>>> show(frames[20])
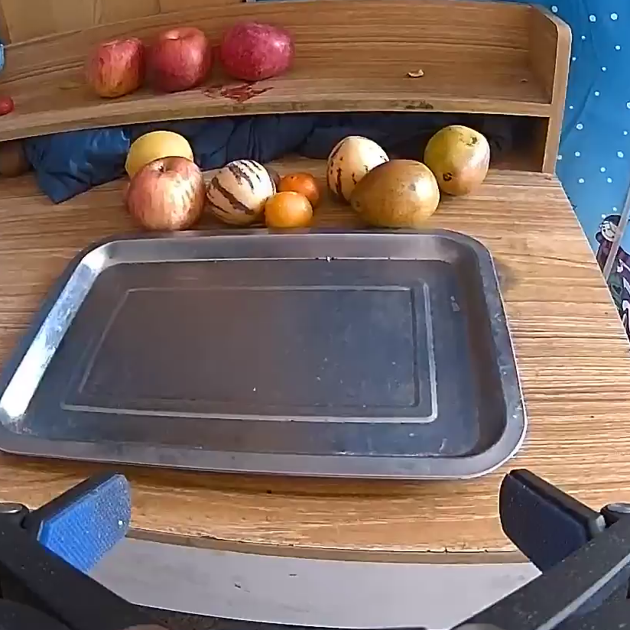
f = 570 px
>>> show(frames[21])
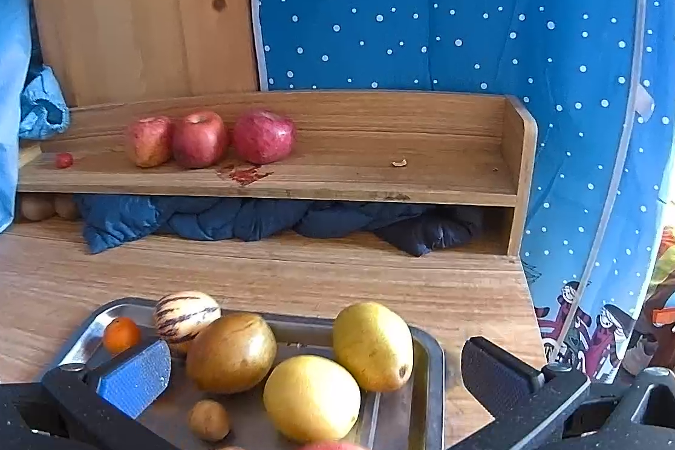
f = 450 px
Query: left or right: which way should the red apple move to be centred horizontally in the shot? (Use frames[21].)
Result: Right.
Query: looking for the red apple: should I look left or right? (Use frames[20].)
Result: Left.
